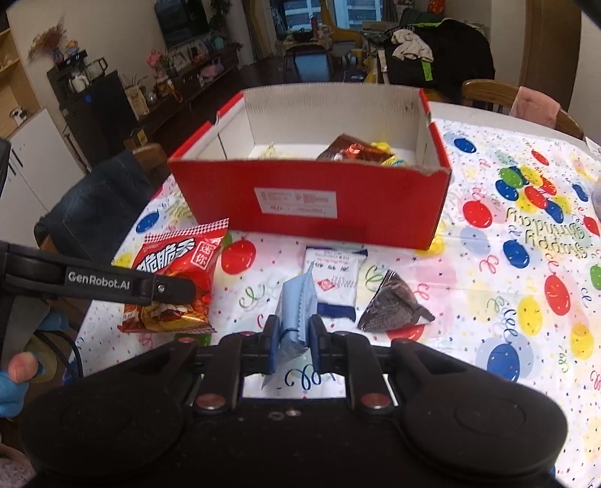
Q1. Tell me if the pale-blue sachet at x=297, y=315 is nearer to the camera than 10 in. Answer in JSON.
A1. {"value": true}

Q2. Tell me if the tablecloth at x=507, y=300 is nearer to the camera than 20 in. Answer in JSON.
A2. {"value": true}

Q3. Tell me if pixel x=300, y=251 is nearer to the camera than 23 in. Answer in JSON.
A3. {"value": true}

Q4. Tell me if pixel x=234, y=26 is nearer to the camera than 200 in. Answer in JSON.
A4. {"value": true}

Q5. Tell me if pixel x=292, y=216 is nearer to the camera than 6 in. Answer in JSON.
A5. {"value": false}

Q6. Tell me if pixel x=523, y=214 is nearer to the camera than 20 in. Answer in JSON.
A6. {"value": true}

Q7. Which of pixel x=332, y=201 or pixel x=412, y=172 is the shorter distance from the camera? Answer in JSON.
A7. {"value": "pixel x=412, y=172"}

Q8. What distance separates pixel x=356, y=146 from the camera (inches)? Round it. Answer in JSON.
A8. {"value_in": 11}

